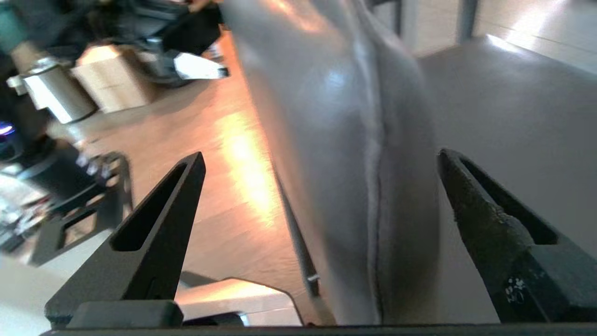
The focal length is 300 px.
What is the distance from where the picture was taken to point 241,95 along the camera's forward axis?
1.657m

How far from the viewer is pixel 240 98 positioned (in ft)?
5.389

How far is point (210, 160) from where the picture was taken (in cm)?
136.5

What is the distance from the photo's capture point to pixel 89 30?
37.7 cm
